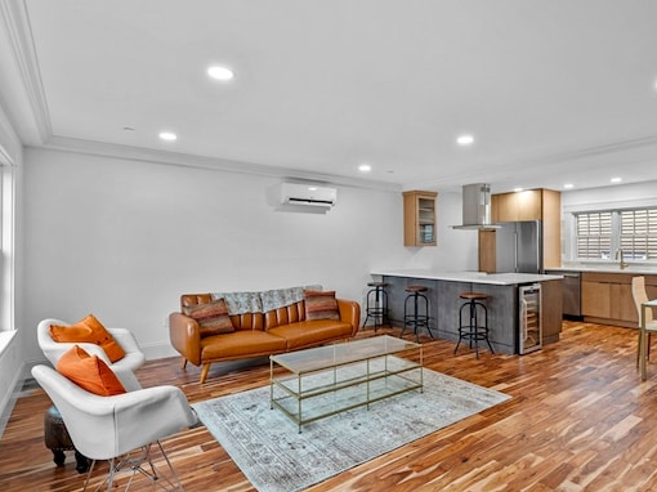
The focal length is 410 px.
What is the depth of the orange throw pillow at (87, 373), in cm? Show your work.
Edges: (63, 353), (123, 393)
Actual size ≈ 35.2 cm
Size in the image = √((123 − 63)² + (393 − 353)²) = 72 px
Distance from the camera = focal length × actual size / size in the image = 410 × 35.2 / 72 = 200.4 cm
